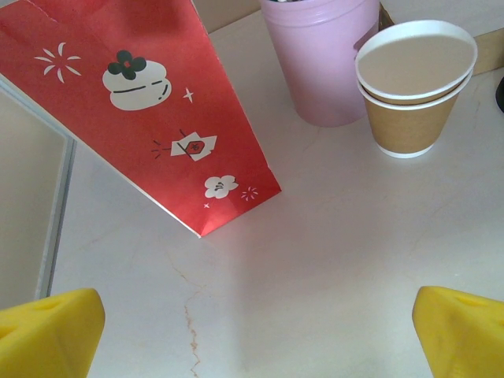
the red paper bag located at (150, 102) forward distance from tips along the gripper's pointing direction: 14 cm
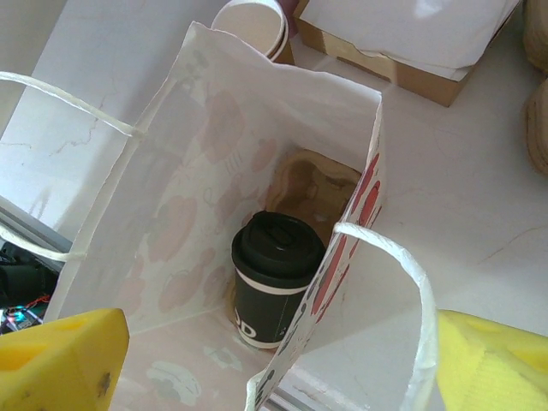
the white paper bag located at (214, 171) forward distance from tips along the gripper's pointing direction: 19 cm
